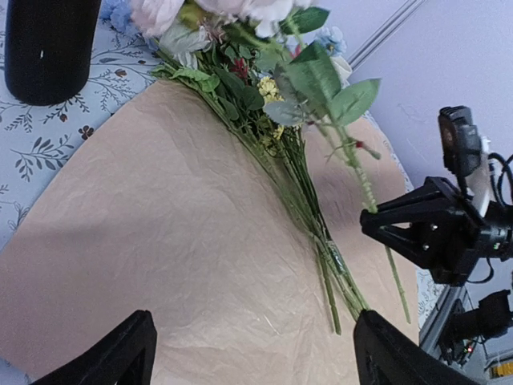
(1) From the camera's view, which way should the green leaf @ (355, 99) be slid if it is meant to get closer to the black vase sideways: right or left?
Solution: left
(2) Counting items across the picture from one side, which side, right or left, should you count from for the black vase to be counted before the green leaf?
Solution: left
